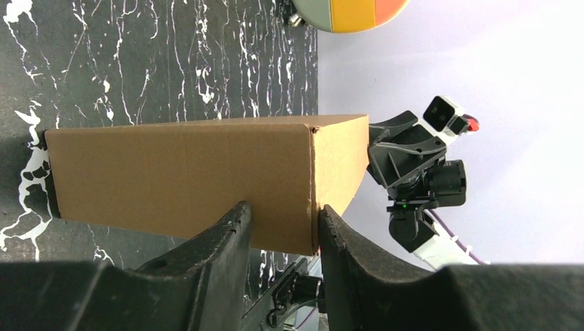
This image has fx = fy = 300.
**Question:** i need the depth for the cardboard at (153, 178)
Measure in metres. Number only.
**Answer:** 0.165

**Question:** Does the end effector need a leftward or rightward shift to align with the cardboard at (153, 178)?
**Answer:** left

